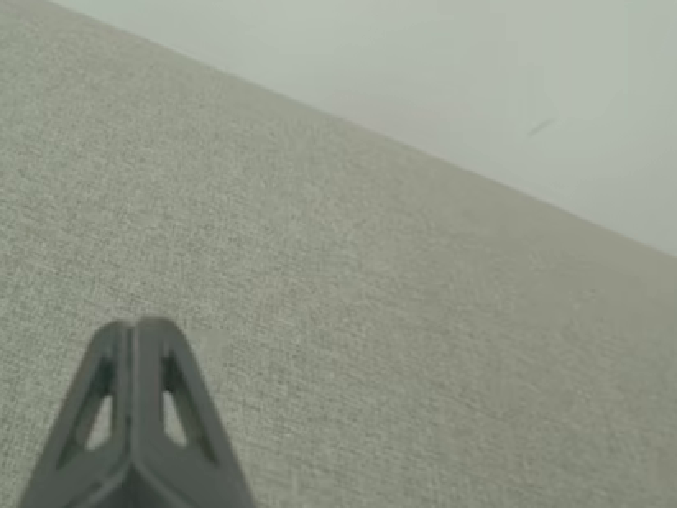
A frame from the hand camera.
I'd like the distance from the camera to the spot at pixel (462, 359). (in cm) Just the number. 30.7
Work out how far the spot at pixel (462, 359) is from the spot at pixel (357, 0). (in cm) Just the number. 39.3
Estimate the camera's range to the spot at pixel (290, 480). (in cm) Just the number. 22.5
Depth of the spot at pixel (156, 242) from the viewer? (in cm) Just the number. 27.8
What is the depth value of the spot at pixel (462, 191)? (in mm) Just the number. 452
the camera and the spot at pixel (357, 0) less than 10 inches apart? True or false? false
